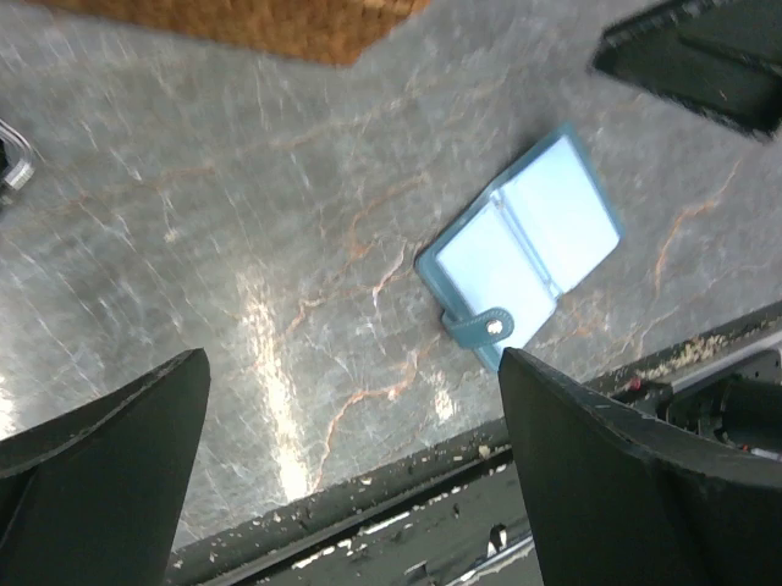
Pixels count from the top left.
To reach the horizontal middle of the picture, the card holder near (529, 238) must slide left.
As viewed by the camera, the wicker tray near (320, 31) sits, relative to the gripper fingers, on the left.
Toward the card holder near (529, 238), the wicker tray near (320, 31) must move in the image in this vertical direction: down.
